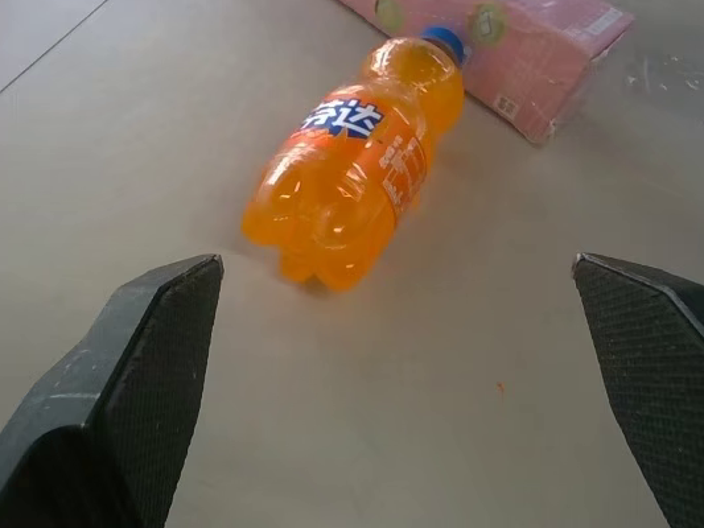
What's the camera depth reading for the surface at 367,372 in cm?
About 20.8 centimetres
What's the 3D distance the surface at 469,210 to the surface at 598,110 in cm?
About 11.9 centimetres
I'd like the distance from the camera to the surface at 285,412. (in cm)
About 19.6 centimetres
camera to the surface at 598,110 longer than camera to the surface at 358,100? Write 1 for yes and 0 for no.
1
